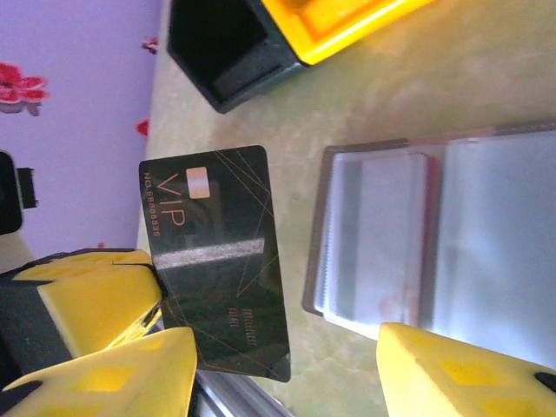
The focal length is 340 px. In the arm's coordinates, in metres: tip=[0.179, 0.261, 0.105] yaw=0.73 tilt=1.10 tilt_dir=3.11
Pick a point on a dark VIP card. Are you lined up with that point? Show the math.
Dark VIP card: at (218, 261)
Where the gripper would land if it went straight down: (450, 320)
Error right in the picture ~ -0.036 m
Error up in the picture ~ 0.024 m
Picture right, in the arm's axes = (cos(yaw), sin(yaw)) = (cos(0.73), sin(0.73)) = (0.745, 0.667)
Picture up, in the arm's axes = (-sin(yaw), cos(yaw)) = (-0.667, 0.745)
Move = error right * picture right + error up * picture up = -0.036 * (0.745, 0.667) + 0.024 * (-0.667, 0.745) = (-0.043, -0.006) m
Goal = tip + move = (0.179, 0.261) + (-0.043, -0.006) = (0.136, 0.255) m
Length of the move = sqrt((-0.043)**2 + (-0.006)**2) = 0.043 m
Lined up (within 0.02 m)? 0.043 >= 0.02, so no
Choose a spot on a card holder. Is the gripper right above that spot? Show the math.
Card holder: at (408, 235)
Where the gripper would land if it went straight down: (450, 320)
Error right in the picture ~ -0.013 m
Error up in the picture ~ 0.036 m
Picture right, in the arm's axes = (cos(yaw), sin(yaw)) = (cos(0.73), sin(0.73)) = (0.745, 0.667)
Picture up, in the arm's axes = (-sin(yaw), cos(yaw)) = (-0.667, 0.745)
Move = error right * picture right + error up * picture up = -0.013 * (0.745, 0.667) + 0.036 * (-0.667, 0.745) = (-0.034, 0.018) m
Goal = tip + move = (0.179, 0.261) + (-0.034, 0.018) = (0.145, 0.279) m
Length of the move = sqrt((-0.034)**2 + 0.018**2) = 0.038 m
Lined up (within 0.02 m)? 0.038 >= 0.02, so no
